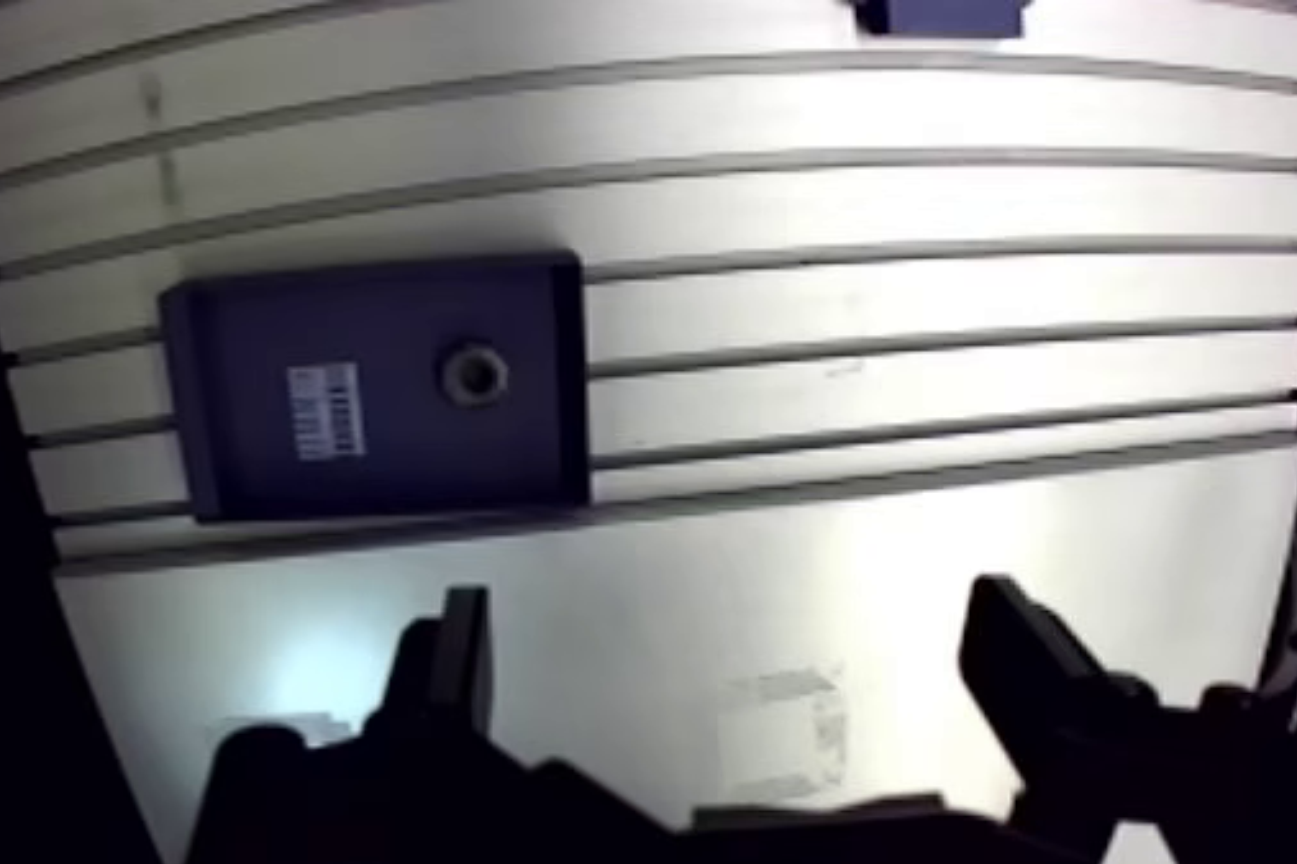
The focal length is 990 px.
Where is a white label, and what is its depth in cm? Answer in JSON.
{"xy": [321, 383], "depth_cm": 49.4}
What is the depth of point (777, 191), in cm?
46.7
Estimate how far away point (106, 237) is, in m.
0.466
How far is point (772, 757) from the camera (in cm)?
58.7
